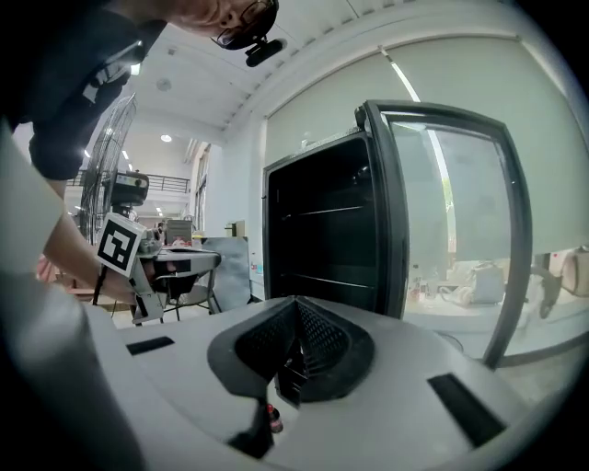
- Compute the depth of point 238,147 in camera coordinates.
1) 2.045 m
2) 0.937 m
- 1
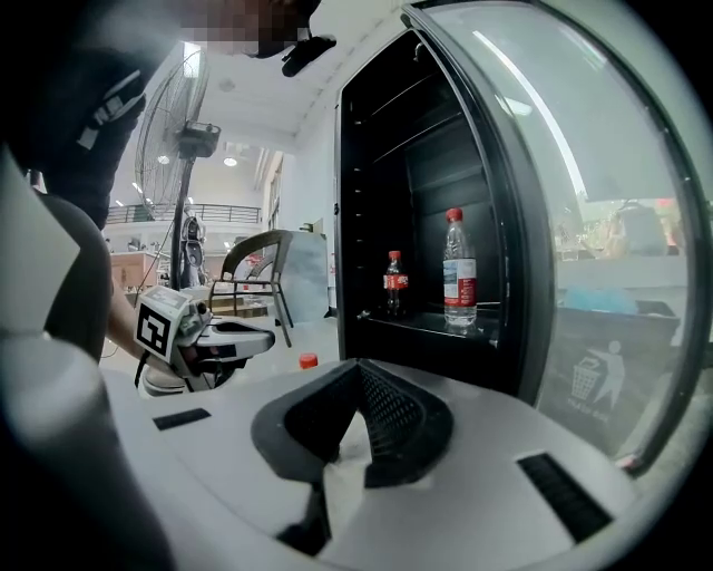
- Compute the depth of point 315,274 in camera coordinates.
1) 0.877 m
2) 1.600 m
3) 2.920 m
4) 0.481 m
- 2
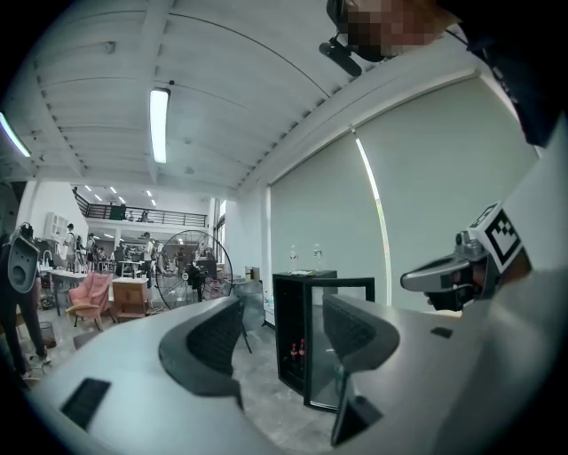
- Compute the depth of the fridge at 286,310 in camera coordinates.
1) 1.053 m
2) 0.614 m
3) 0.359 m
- 1
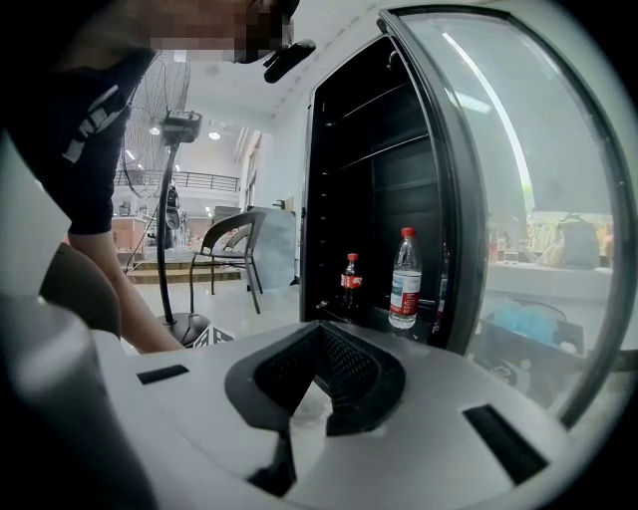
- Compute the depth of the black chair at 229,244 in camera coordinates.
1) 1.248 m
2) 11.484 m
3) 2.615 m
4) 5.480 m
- 1
